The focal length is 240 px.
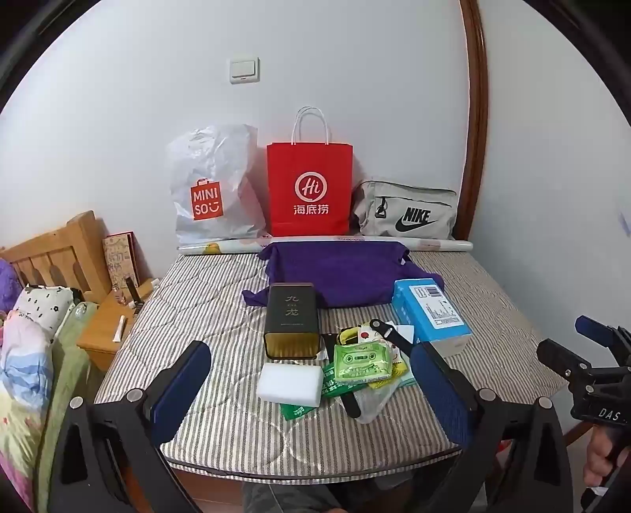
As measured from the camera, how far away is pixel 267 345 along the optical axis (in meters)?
0.340

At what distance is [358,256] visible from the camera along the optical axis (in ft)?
2.003

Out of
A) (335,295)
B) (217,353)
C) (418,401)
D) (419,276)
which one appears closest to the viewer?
(418,401)

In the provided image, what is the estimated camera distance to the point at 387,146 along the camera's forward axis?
0.678 metres

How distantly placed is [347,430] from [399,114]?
2.721ft

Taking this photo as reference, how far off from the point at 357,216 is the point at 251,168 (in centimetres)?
33.7

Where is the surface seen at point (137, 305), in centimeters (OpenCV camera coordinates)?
(-59.2, 10.6, 66.7)

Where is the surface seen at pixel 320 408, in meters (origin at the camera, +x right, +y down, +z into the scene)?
(0.012, 0.179, 0.289)

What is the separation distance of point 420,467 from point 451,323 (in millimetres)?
229

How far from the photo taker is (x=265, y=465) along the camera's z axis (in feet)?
0.716

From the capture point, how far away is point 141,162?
1.968 ft

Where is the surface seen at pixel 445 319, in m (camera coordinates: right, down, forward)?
(0.218, 0.073, 0.347)

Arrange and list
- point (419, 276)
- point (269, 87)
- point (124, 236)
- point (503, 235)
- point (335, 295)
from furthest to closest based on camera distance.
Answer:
point (124, 236) → point (503, 235) → point (269, 87) → point (419, 276) → point (335, 295)

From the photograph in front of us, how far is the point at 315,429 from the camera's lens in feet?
0.865

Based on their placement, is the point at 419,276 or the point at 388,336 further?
the point at 419,276

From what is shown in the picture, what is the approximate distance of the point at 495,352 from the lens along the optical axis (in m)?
0.347

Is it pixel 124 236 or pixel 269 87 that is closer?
pixel 269 87

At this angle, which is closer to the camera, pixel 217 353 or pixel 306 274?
pixel 217 353

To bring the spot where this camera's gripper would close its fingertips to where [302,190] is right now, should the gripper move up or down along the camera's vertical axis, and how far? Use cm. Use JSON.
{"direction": "up", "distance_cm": 25.8}

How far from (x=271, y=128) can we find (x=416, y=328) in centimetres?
64.7

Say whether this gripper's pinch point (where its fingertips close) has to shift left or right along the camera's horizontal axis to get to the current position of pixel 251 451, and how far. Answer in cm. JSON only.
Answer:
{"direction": "left", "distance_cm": 7.4}

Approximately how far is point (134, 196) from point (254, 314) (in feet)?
2.169

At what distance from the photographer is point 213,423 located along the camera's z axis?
0.849ft

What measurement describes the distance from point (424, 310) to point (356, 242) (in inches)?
11.67

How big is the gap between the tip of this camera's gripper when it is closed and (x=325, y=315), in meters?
0.317

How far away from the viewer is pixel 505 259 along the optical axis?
620mm

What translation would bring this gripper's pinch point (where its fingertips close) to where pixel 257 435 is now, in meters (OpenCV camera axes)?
(-0.068, 0.168, 0.121)
